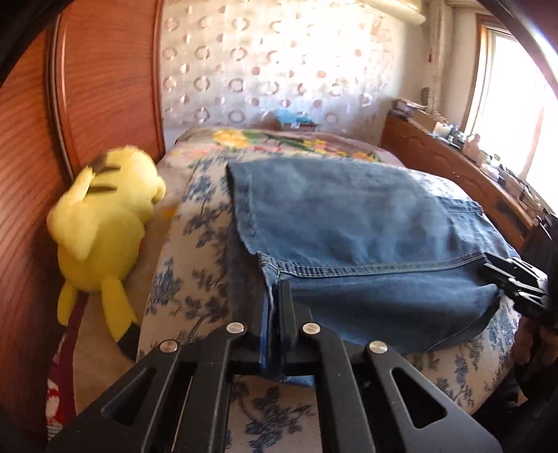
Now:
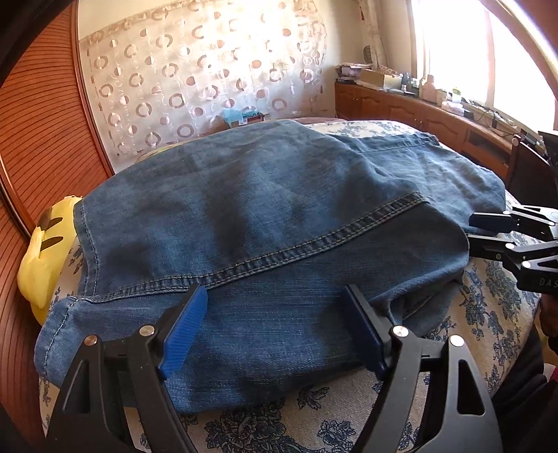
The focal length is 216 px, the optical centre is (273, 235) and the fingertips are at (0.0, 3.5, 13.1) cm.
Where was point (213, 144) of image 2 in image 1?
[364, 172]
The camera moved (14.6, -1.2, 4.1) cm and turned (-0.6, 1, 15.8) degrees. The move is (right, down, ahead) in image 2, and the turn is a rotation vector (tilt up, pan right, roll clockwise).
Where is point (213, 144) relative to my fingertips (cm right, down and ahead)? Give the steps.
In image 1: (364, 172)
Lens distortion: too large to triangulate
Estimated depth ~ 20.7 cm
Right of the camera ~ -6.3 cm
Down from the camera ~ -9.6 cm
From the fingertips = (right, down, depth) - fingertips = (-6.3, -9.6, 20.7) - (0.0, 3.5, 13.1) = (-6.3, -13.1, 7.6) cm
Would the fingertips close on that exact spot? no
